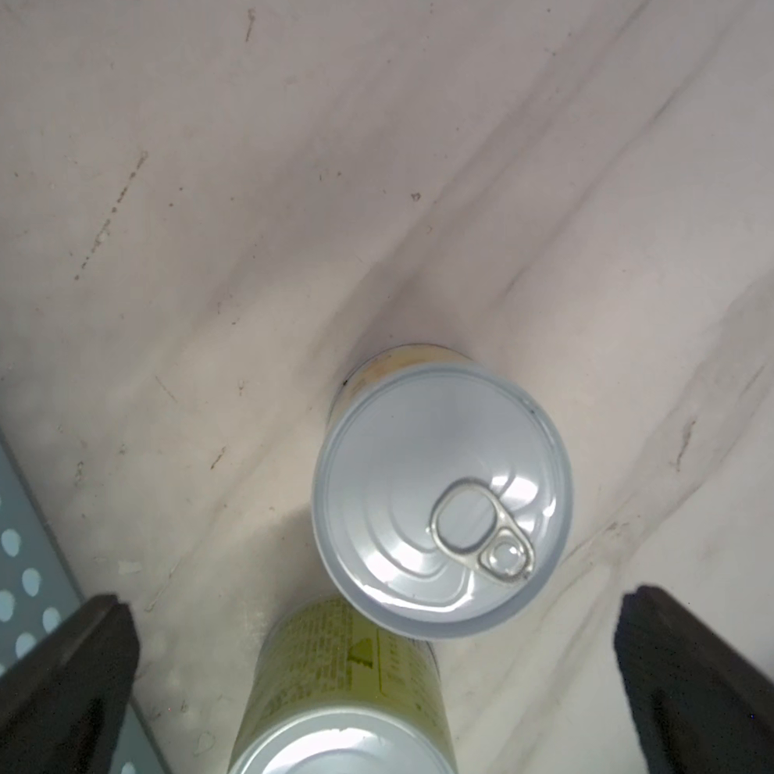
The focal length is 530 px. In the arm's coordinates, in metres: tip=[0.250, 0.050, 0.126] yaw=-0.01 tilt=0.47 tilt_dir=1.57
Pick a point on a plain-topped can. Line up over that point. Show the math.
Plain-topped can: pixel (445, 478)
Going straight down, the gripper lands at: (375, 509)
Gap right in the image ≈ 0.020 m
Gap up in the image ≈ 0.008 m
Image right, in the arm's axes = (cos(yaw), sin(yaw)) = (cos(-0.01), sin(-0.01)) = (1.000, -0.010)
Image up, in the arm's axes = (-sin(yaw), cos(yaw)) = (0.010, 1.000)
Move = gap right · image right + gap up · image up = 0.020 · (1.000, -0.010) + 0.008 · (0.010, 1.000) = (0.020, 0.008) m
New position = tip + move = (0.250, 0.050) + (0.020, 0.008) = (0.270, 0.058) m
Length of the move = √(0.020² + 0.008²) = 0.022 m
Lined up before moving (within 0.02 m)? 0.022 ≥ 0.02, so no
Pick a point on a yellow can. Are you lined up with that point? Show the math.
Yellow can: pixel (346, 722)
Going straight down, the gripper lands at: (375, 509)
Gap right in the image ≈ -0.008 m
Gap up in the image ≈ -0.058 m
Image right, in the arm's axes = (cos(yaw), sin(yaw)) = (cos(-0.01), sin(-0.01)) = (1.000, -0.010)
Image up, in the arm's axes = (-sin(yaw), cos(yaw)) = (0.010, 1.000)
Move = gap right · image right + gap up · image up = -0.008 · (1.000, -0.010) + (-0.058) · (0.010, 1.000) = (-0.009, -0.058) m
New position = tip + move = (0.250, 0.050) + (-0.009, -0.058) = (0.241, -0.008) m
Length of the move = √((-0.009)² + (-0.058)²) = 0.059 m
Lined up (within 0.02 m)? 0.059 ≥ 0.02, so no
